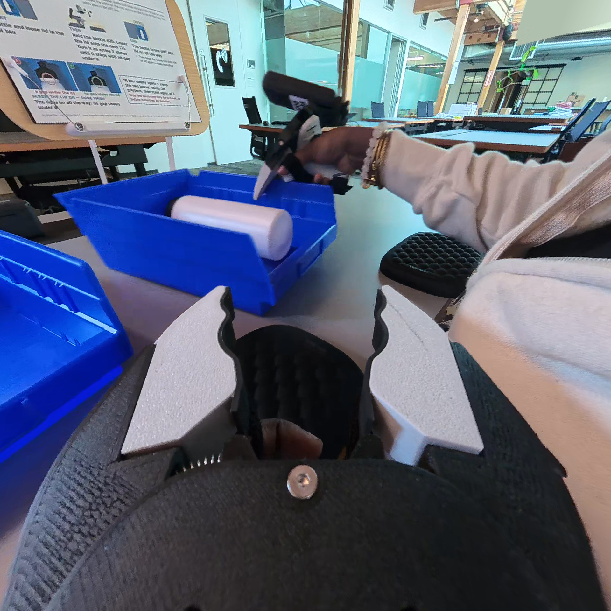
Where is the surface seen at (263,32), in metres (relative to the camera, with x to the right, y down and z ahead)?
(-0.758, -4.906, 4.609)

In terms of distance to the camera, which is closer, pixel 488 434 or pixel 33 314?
pixel 488 434

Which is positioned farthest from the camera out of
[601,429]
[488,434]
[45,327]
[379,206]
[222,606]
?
[379,206]

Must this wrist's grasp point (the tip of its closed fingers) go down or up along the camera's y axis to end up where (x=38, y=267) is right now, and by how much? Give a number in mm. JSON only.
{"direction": "up", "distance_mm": 21}

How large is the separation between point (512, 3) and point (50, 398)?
8446 millimetres

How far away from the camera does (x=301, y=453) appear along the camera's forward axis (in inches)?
5.08

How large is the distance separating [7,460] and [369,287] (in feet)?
1.168

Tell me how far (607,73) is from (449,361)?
8.122 meters

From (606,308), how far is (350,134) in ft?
1.060

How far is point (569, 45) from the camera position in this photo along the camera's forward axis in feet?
15.596

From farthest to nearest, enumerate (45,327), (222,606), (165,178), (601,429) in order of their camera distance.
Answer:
(165,178) → (45,327) → (601,429) → (222,606)

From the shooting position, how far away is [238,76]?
180.63 inches

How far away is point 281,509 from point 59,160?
1964 mm

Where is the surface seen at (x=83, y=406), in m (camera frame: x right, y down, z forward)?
(-0.172, 0.079, 0.199)

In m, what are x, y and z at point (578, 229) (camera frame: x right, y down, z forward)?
(0.229, -0.064, 0.215)

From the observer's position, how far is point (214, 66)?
4238mm

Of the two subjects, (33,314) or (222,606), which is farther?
(33,314)

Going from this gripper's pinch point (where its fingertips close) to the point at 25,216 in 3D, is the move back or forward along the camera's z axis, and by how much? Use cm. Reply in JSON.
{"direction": "forward", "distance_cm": 28.6}

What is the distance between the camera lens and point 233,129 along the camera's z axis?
4898 mm

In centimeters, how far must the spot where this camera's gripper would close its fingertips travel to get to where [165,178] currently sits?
41.1

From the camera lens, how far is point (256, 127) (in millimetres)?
2450

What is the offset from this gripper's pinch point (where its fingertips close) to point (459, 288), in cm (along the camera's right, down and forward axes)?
(19.3, -1.2, 17.7)

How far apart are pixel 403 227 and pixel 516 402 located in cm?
41.9

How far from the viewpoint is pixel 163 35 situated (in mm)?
487

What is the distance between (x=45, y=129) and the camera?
399 millimetres

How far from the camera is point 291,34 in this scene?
4547mm

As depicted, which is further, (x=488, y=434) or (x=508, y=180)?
(x=508, y=180)
